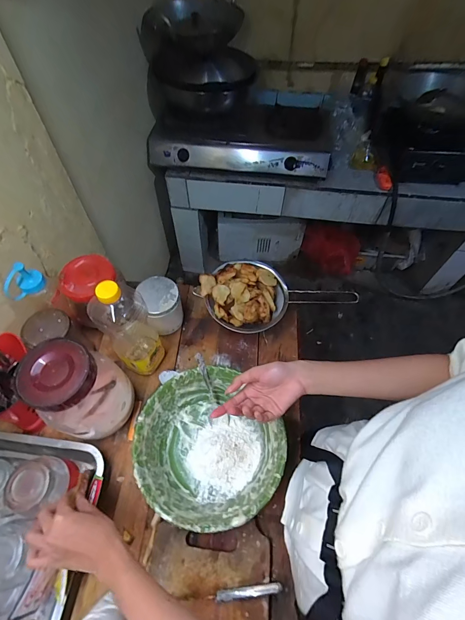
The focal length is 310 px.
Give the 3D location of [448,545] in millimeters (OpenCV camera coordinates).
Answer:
(135, 147, 193)

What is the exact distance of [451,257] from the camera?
1469 mm

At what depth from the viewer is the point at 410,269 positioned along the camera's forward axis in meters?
1.704

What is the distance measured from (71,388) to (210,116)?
1108 mm

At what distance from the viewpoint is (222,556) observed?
0.471 m

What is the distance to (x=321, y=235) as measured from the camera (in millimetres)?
1626

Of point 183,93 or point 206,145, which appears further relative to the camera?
point 206,145

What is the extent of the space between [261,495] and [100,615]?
26.2 centimetres

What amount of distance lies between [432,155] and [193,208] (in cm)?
97.4

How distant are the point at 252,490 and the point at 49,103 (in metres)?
1.229

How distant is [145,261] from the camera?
5.073 ft

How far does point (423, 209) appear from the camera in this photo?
1282 millimetres

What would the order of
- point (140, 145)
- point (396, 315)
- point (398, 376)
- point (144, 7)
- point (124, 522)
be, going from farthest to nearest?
point (396, 315), point (140, 145), point (144, 7), point (124, 522), point (398, 376)

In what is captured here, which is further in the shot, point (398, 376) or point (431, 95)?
point (431, 95)

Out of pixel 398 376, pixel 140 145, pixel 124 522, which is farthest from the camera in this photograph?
pixel 140 145

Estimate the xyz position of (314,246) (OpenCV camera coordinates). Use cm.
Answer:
(45.1, -34.5, 169.1)

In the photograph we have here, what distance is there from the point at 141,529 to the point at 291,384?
1.135 feet

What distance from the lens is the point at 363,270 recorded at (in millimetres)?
1755

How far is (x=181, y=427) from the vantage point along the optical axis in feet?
1.919

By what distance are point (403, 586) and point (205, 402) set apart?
436mm

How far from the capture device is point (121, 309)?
1.482 feet

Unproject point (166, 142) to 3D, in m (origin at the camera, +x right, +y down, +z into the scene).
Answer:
(-0.253, -0.640, 1.180)

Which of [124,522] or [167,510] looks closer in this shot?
[167,510]
